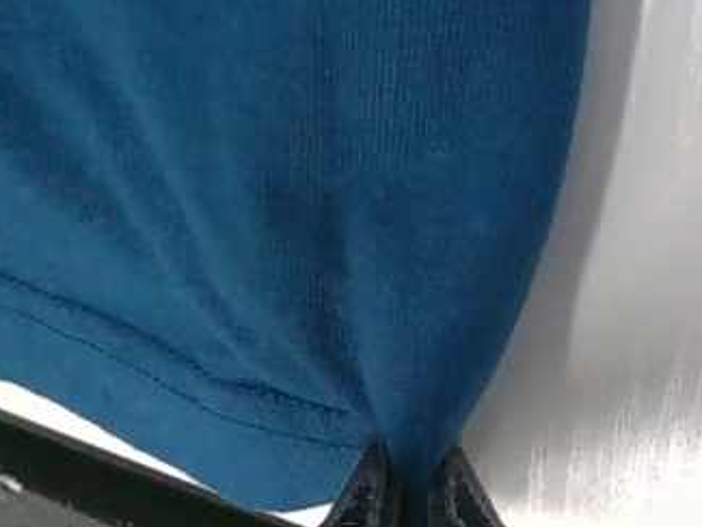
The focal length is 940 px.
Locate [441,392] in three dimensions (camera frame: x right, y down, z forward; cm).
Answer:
(1.2, 1.7, 12.5)

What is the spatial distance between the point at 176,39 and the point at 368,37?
3.0 cm

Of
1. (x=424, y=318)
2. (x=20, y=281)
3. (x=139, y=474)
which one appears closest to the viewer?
(x=424, y=318)

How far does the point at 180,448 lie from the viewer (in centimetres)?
16.9

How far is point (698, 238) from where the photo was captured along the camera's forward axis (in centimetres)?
10.2

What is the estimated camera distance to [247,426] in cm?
15.5

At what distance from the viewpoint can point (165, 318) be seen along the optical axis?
15.7 cm

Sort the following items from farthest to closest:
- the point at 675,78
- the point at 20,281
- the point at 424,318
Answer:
the point at 20,281 > the point at 424,318 > the point at 675,78

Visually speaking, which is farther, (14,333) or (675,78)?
(14,333)

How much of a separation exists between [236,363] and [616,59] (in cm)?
8.1

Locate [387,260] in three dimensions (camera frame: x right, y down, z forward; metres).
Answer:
(0.005, 0.000, 0.120)

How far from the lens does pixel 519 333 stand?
0.125 metres

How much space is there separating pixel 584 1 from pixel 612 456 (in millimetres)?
65

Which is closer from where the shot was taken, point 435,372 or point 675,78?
point 675,78

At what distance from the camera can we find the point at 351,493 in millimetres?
116

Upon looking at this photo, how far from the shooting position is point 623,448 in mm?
126

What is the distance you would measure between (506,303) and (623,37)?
37 mm

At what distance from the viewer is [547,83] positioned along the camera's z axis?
0.100 metres

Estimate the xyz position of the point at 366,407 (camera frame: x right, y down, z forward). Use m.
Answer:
(0.002, 0.021, 0.137)

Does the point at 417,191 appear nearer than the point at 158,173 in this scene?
Yes

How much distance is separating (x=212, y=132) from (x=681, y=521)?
8.5 centimetres

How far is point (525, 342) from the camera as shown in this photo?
0.409ft
